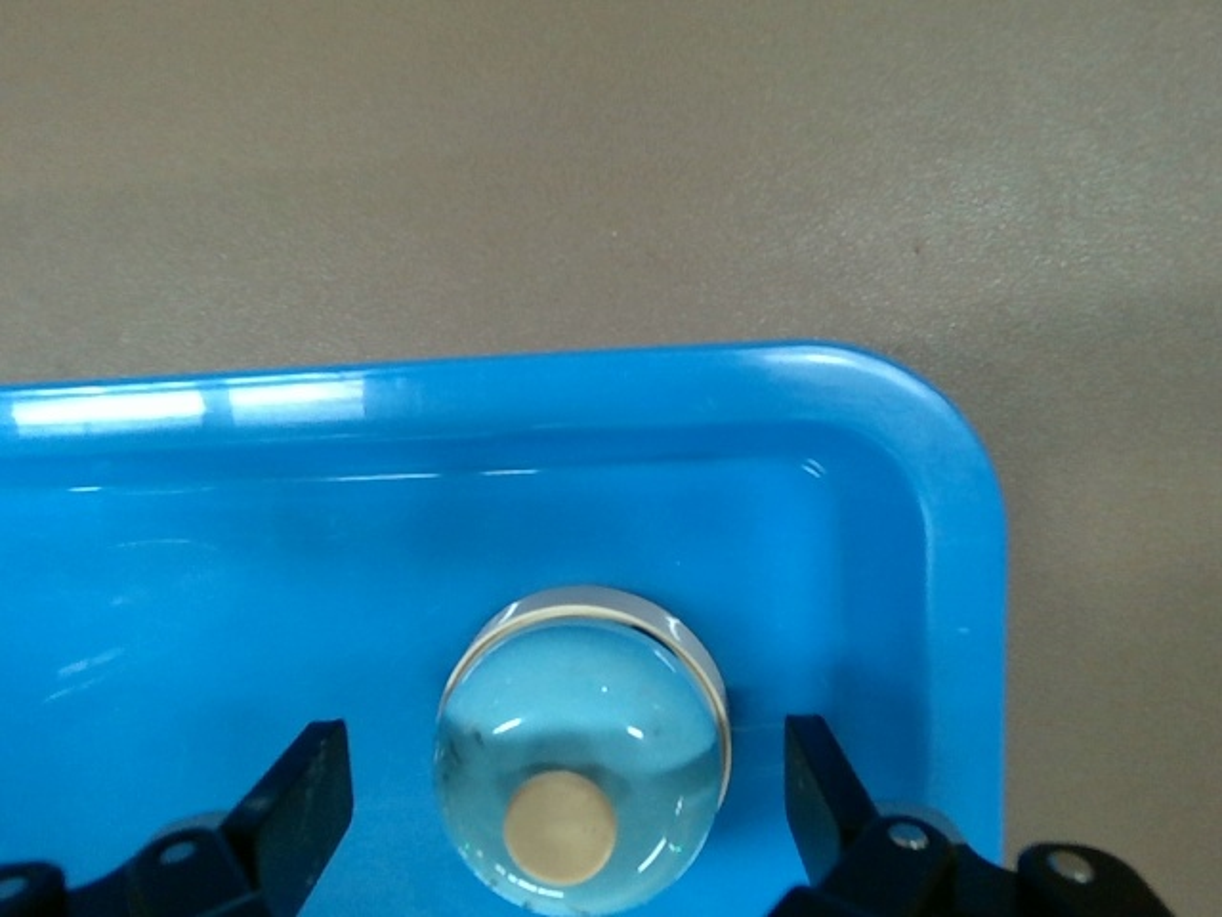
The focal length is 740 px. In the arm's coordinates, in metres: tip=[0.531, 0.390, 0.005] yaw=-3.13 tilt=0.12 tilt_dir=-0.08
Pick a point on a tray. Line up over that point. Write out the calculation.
Tray: at (249, 554)
Spot straight below the gripper: (566, 730)
Offset right in the picture ≈ -0.078 m
Offset up in the picture ≈ 0.037 m
Picture right, in the arm's axes = (cos(yaw), sin(yaw)) = (cos(-3.13), sin(-3.13)) = (-1.000, -0.012)
Picture up, in the arm's axes = (-sin(yaw), cos(yaw)) = (0.012, -1.000)
Move = offset right * picture right + offset up * picture up = -0.078 * (-1.000, -0.012) + 0.037 * (0.012, -1.000) = (0.078, -0.036) m
Goal = tip + move = (0.531, 0.390) + (0.078, -0.036) = (0.609, 0.354) m
Length of the move = sqrt(0.078^2 + (-0.036)^2) = 0.086 m
Lined up before the move (within 0.02 m)? 0.086 >= 0.02, so no
